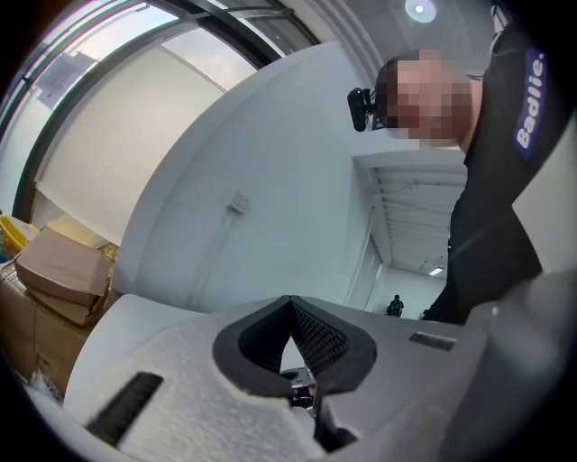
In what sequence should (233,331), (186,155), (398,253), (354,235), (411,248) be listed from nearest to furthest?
(233,331)
(186,155)
(354,235)
(411,248)
(398,253)

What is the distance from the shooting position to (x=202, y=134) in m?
0.42

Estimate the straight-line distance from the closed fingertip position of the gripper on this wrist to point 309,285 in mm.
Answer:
1031

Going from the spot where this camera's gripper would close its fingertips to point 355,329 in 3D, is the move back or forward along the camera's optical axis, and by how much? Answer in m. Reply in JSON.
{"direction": "back", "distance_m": 0.051}

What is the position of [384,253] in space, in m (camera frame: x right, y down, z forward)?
(2.751, 0.665, 3.447)

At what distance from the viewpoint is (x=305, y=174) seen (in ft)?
2.81

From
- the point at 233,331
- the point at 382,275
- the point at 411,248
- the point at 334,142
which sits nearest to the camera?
the point at 233,331

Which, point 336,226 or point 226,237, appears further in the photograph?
point 336,226

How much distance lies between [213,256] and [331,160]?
1103mm

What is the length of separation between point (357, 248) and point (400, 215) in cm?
126.3

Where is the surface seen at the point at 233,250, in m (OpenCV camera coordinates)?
(-0.262, 0.094, 0.604)

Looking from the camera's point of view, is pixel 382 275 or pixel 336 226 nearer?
pixel 336 226

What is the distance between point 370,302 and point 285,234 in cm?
434.8

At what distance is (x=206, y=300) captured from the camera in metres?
0.53

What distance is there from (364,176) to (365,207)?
0.43 m

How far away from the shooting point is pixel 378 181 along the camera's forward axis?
1.71m

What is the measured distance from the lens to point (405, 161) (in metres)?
1.03

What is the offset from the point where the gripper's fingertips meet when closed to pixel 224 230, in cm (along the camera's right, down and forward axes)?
(-29.3, -5.2, 45.9)

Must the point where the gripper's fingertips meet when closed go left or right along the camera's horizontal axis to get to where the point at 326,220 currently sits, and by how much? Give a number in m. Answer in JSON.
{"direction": "right", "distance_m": 0.300}

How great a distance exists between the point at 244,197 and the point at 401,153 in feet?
4.79

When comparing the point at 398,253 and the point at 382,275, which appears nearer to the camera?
the point at 398,253

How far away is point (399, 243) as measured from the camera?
9.120 feet

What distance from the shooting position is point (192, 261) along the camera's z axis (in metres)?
0.48

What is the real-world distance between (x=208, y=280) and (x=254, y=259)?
0.805 ft

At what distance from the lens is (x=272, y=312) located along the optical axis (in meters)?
0.08

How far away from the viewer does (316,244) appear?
1039mm

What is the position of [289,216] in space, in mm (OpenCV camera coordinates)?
(3, -85, 813)
